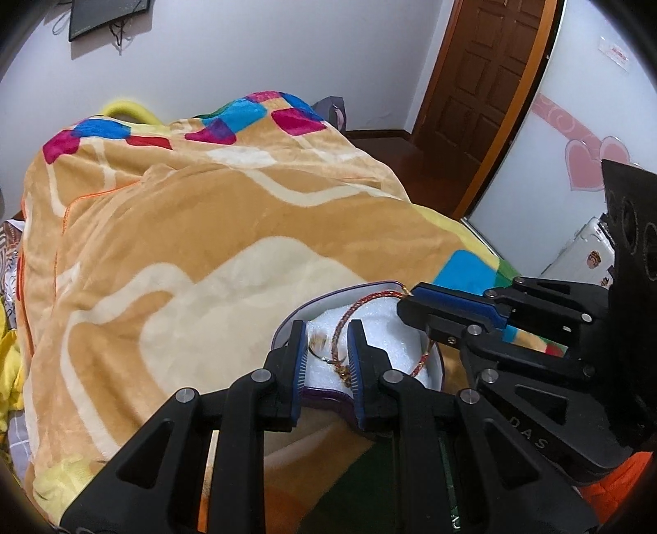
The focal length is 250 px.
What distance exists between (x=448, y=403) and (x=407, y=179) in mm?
1658

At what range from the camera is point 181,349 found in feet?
0.467

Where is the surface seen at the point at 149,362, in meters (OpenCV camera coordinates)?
(-0.119, 0.065, 0.127)

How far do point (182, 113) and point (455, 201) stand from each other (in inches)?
66.57

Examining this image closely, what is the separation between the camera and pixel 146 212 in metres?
0.178

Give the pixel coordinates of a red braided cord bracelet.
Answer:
(343,324)

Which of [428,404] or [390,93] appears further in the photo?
[390,93]

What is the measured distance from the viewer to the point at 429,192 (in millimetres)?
1486

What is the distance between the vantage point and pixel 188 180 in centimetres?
20.8

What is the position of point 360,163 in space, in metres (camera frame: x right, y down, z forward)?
(0.066, -0.212, 0.493)

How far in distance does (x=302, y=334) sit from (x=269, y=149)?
48.3cm

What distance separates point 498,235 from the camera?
3.357 ft

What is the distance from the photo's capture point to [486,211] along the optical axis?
3.413ft

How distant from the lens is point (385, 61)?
1284 millimetres

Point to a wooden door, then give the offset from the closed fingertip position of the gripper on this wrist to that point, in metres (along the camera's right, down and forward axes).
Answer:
(484,82), offset (1.060, -1.281, 1.008)

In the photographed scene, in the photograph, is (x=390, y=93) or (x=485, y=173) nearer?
(x=485, y=173)

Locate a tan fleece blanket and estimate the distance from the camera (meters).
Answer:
(205,229), 0.191 meters

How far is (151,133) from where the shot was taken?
409mm

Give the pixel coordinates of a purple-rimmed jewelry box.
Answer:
(287, 324)

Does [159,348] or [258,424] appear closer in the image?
[258,424]

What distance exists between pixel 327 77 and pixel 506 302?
1.603 m
